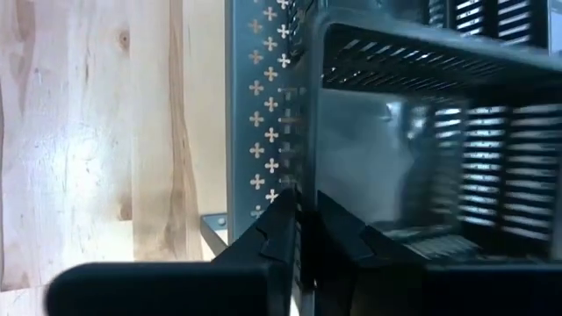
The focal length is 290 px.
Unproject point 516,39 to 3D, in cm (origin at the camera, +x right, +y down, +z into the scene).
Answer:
(14.7, -7.3, 17.6)

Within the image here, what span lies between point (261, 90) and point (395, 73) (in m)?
0.079

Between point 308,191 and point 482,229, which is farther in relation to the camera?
point 482,229

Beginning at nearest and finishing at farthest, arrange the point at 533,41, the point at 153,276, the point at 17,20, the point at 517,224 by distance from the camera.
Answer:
the point at 153,276 < the point at 533,41 < the point at 517,224 < the point at 17,20

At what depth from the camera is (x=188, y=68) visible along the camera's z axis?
261mm

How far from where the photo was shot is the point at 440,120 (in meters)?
0.204

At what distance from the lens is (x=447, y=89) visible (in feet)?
0.627

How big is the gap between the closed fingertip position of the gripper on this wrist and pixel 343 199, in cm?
7.6

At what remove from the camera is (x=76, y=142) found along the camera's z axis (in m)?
0.227

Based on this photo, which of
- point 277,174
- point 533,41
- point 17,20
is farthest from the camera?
point 17,20

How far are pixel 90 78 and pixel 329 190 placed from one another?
21.0cm

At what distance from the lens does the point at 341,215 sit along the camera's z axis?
0.083 m

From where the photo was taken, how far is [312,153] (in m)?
0.093

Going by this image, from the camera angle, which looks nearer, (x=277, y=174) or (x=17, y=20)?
(x=277, y=174)

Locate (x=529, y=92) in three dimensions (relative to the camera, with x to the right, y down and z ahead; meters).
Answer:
(0.165, -0.043, 0.186)

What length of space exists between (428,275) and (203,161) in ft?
0.812

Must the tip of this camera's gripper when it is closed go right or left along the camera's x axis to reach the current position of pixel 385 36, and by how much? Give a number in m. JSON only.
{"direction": "right", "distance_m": 0.030}

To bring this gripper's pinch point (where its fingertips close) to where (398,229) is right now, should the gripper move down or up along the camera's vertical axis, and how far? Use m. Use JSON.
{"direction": "down", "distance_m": 0.031}

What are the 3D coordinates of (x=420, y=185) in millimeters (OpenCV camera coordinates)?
(99, 20, 201)

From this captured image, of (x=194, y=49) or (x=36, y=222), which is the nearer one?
(x=36, y=222)

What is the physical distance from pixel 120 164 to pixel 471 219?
0.281m

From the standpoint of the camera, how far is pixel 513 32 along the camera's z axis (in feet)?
0.582

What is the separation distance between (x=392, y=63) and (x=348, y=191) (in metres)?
0.079

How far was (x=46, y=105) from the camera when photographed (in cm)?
21.9

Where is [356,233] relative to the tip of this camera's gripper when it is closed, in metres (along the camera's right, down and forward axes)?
(0.009, 0.000, -0.038)

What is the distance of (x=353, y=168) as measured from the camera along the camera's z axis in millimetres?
181

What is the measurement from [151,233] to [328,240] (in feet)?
0.718
